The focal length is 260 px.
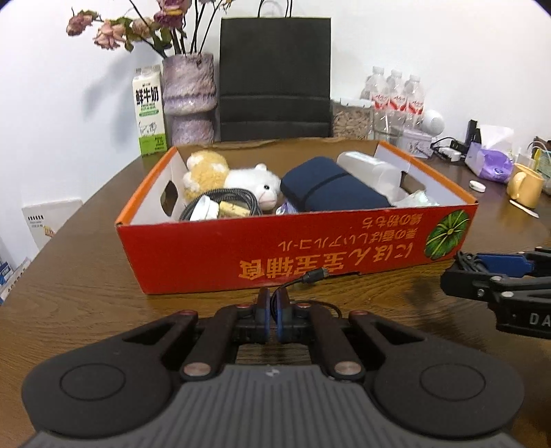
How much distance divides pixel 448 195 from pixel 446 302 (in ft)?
0.410

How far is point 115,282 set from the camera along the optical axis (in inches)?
8.47

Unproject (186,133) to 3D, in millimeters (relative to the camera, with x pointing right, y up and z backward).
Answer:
(-213, 236, -570)

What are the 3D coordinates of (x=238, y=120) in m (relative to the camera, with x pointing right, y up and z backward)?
(-0.082, 0.257, -0.561)

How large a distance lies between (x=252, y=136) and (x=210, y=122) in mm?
118

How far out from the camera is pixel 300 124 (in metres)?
0.567

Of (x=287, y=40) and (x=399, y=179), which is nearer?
(x=399, y=179)

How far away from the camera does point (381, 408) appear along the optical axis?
0.043 metres

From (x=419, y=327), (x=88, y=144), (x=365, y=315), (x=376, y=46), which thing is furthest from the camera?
(x=88, y=144)

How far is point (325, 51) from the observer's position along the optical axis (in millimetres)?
469

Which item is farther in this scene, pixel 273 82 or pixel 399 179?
pixel 273 82

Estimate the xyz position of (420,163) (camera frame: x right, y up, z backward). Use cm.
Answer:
(19.6, 8.9, -29.6)

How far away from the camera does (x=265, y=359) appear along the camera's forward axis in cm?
15.8

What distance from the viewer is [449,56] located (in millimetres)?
531

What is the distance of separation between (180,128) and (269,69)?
25.5 centimetres

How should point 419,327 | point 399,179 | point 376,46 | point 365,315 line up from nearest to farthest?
point 365,315
point 419,327
point 399,179
point 376,46

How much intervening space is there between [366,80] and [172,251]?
2.293 feet

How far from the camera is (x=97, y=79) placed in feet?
1.799

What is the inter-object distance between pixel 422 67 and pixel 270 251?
78.1cm

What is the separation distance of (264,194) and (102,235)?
0.718 ft

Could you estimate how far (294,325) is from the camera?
9.7 centimetres

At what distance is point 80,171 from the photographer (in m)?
0.699

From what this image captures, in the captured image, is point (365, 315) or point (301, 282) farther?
point (301, 282)
